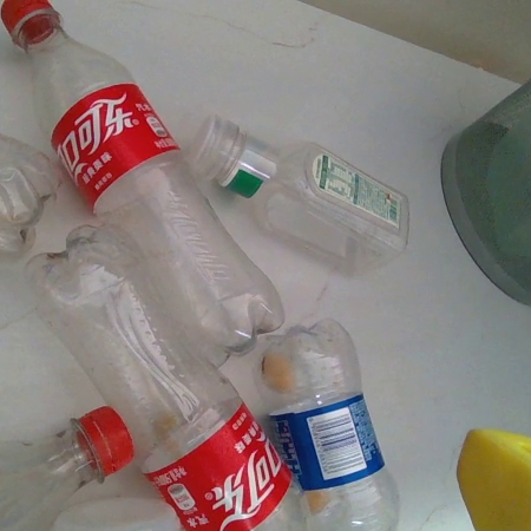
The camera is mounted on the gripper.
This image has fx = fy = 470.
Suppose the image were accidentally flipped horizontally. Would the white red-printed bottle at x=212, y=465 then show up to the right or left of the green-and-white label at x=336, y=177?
Right.

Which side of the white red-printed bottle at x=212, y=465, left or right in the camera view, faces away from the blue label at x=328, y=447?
Left.

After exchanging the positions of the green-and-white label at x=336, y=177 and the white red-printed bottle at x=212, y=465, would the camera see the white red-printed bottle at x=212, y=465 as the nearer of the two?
No.

